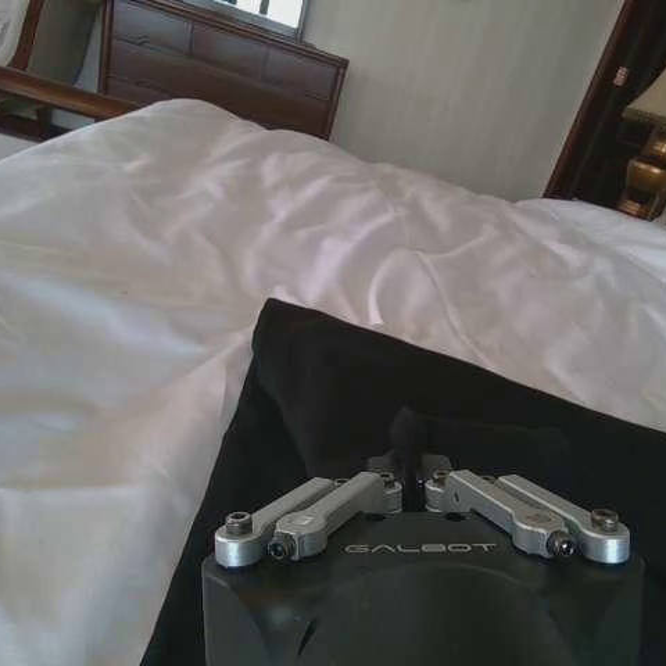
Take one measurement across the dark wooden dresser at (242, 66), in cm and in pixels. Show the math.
Real size ≈ 113.2 cm
Opposite edges: (103, 40), (340, 85)
Size in pixels = √((340 - 103)² + (85 - 40)²) = 241 px
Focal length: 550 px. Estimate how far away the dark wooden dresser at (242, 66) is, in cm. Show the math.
Distance from the camera = focal length · real size / size in pixels = 550 · 113.2 / 241 = 258.3 cm
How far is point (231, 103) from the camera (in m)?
2.749
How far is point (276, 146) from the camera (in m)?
1.162
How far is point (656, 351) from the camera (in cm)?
69.2
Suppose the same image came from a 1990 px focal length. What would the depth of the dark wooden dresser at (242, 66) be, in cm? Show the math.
Distance from the camera = focal length · real size / size in pixels = 1990 · 113.2 / 241 = 934.7 cm
